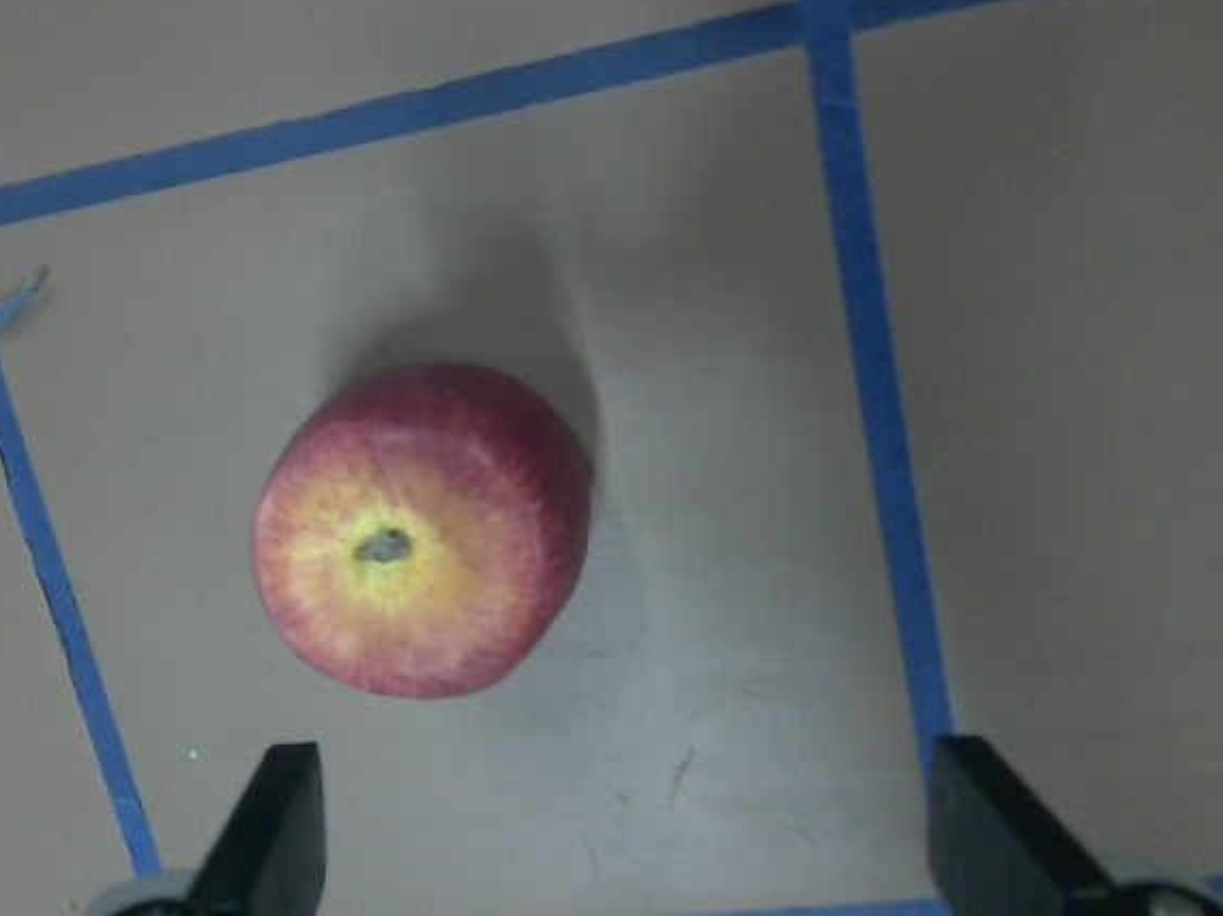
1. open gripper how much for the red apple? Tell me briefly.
Approximately 6.6cm.
